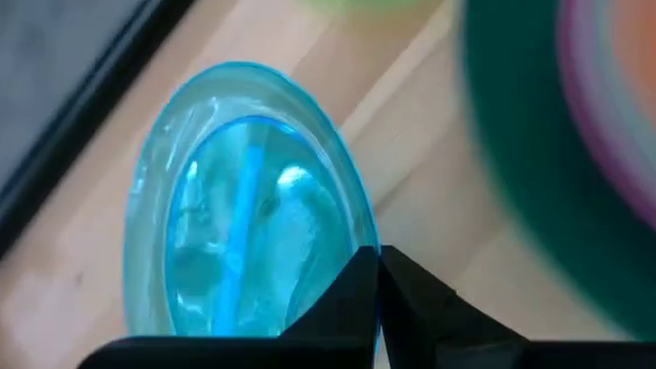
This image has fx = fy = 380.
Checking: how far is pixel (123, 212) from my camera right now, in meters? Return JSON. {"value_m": 0.247}
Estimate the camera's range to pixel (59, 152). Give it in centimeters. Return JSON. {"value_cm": 26.4}
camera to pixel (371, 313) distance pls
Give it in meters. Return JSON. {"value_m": 0.065}
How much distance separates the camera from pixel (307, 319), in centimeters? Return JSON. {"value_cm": 6.3}
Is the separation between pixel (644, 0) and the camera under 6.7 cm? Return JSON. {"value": false}
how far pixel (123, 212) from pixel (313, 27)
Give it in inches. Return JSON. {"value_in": 6.6}
